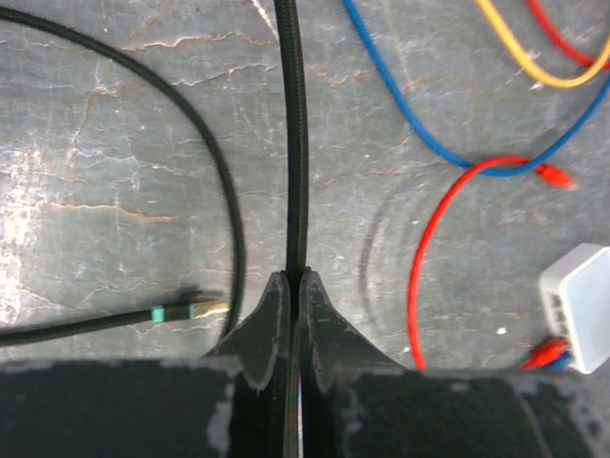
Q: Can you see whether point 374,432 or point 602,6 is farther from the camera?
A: Point 602,6.
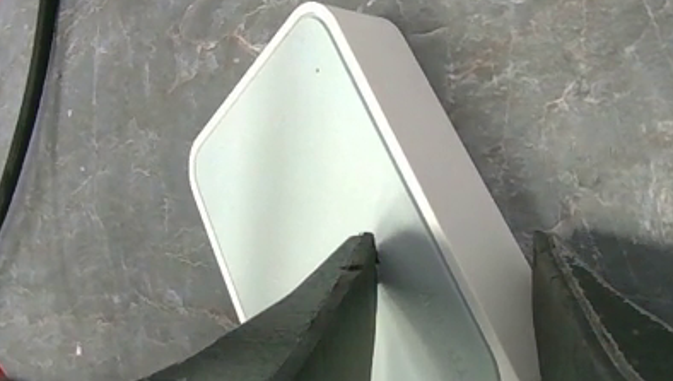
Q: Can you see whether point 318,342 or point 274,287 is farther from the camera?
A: Point 274,287.
